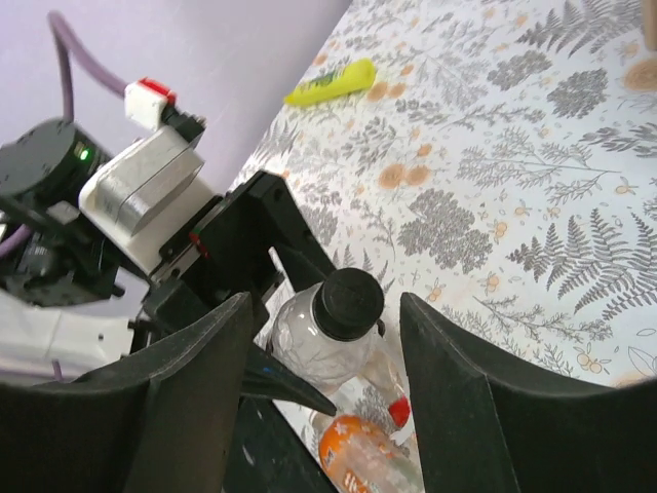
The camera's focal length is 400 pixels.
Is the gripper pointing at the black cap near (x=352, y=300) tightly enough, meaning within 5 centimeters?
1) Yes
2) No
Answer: 1)
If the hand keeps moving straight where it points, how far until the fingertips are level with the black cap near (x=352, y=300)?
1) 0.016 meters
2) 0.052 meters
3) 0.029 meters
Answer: 1)
